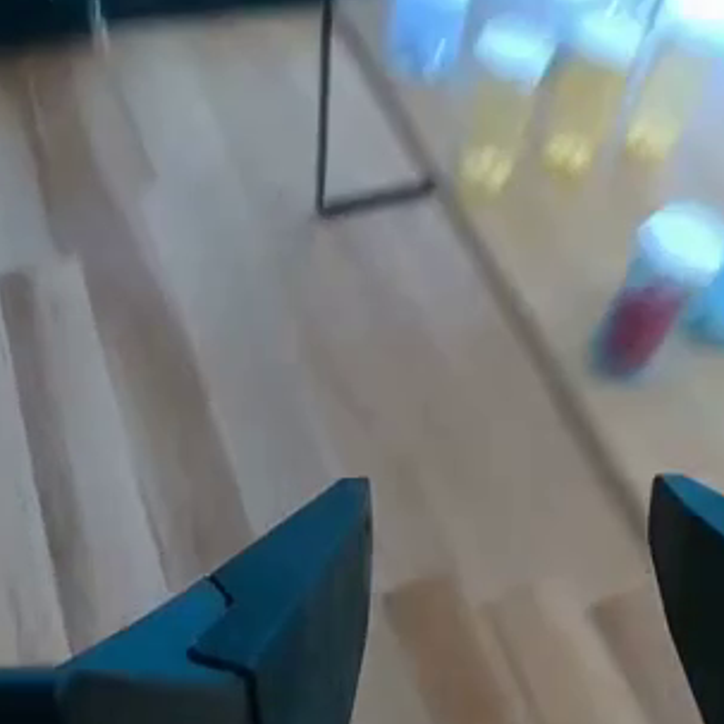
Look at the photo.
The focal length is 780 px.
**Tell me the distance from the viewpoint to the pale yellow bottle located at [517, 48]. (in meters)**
0.275

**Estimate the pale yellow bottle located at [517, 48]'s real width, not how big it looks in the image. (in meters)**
0.023

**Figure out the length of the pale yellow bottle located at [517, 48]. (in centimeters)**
6.8

